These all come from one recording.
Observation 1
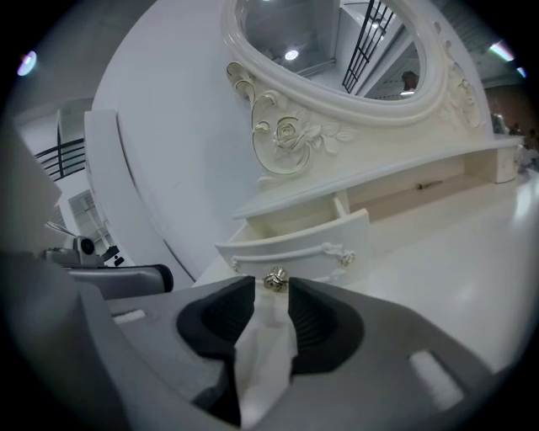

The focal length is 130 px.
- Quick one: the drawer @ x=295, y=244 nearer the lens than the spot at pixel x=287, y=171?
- Yes.
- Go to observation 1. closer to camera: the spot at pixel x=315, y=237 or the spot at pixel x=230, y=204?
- The spot at pixel x=315, y=237.
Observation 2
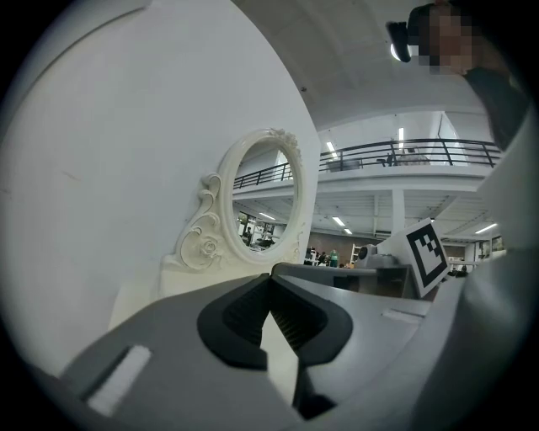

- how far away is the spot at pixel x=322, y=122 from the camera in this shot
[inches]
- 157.0 in.
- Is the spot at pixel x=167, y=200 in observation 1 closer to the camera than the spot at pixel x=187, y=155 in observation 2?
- No.
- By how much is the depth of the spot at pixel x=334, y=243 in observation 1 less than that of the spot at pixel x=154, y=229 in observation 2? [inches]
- 8.2 in.
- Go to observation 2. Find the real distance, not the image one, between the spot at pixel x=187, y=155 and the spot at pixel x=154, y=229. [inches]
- 10.1 in.
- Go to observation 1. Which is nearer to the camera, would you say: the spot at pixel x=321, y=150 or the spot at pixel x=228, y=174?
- The spot at pixel x=321, y=150.
